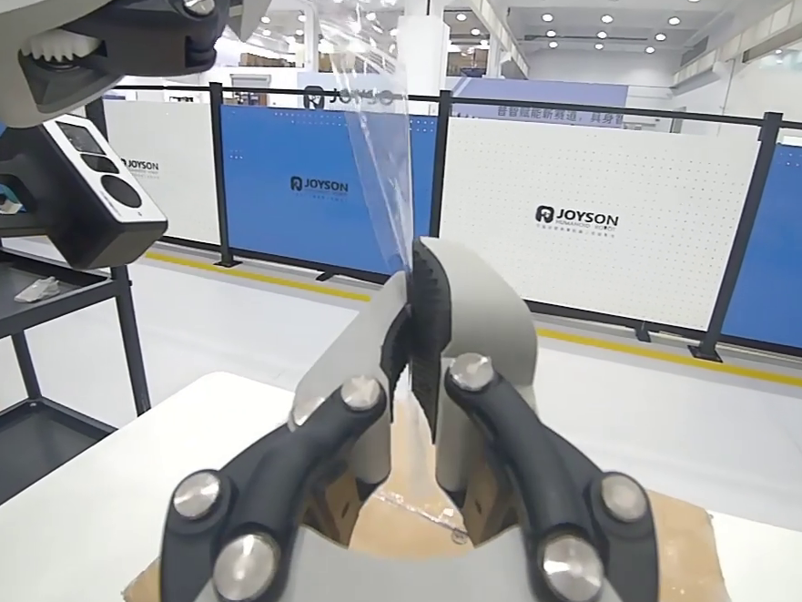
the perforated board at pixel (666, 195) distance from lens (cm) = 210.9
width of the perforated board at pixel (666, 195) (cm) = 95.3
